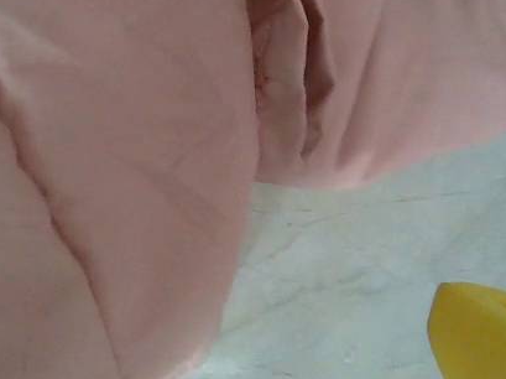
In which direction and by how much should the end effector translate sideways to align with the pink fabric at (71, 31)? Give it in m.
0.031 m to the left
how far till the fingertips are even with the pink fabric at (71, 31)
Give it in m.
around 0.058 m
